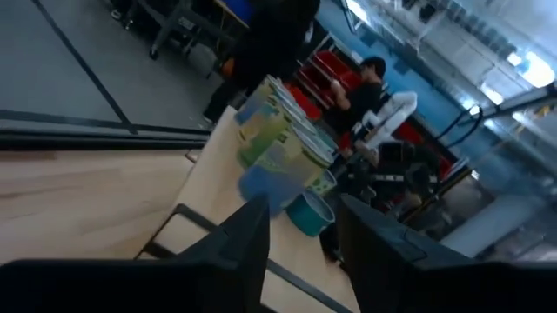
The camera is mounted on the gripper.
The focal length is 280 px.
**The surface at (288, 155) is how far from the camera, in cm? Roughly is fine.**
31 centimeters.

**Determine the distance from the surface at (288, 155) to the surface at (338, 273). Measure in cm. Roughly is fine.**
They're about 50 centimeters apart.

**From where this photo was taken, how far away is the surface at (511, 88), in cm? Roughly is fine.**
Close to 358 centimeters.

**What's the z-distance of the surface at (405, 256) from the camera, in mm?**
That's 61 millimeters.

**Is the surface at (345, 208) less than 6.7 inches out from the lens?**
Yes.

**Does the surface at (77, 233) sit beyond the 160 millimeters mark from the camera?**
Yes.

